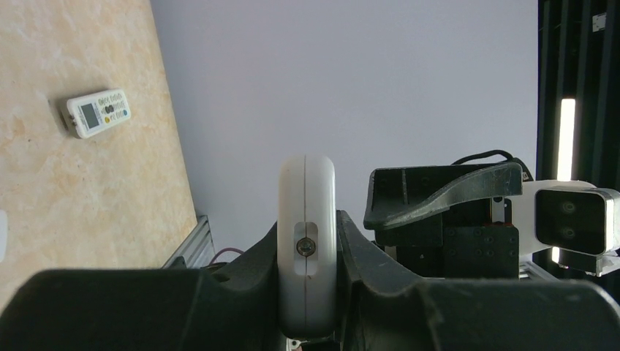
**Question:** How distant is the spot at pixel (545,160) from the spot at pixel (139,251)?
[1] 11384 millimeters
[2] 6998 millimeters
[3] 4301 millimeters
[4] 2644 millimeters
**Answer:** [4] 2644 millimeters

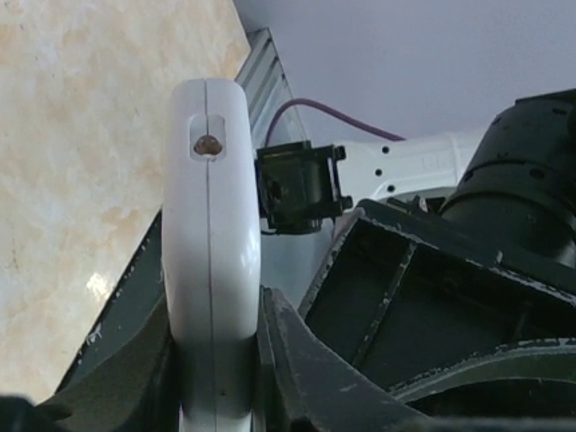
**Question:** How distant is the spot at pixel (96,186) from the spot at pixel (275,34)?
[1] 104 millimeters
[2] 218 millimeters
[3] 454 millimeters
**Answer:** [3] 454 millimeters

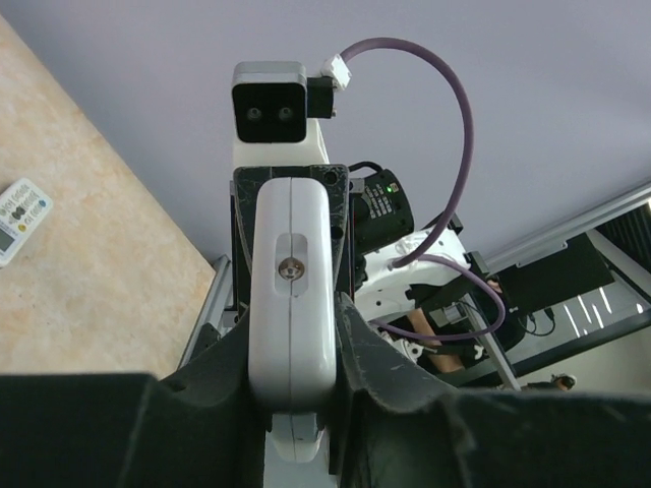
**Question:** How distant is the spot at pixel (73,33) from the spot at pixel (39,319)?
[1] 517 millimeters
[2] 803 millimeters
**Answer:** [1] 517 millimeters

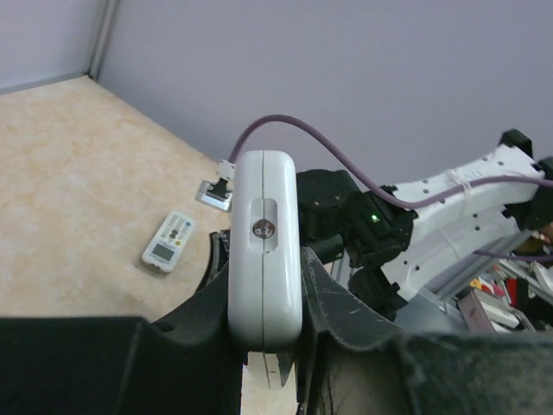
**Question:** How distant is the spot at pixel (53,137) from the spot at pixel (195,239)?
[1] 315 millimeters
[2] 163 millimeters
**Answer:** [1] 315 millimeters

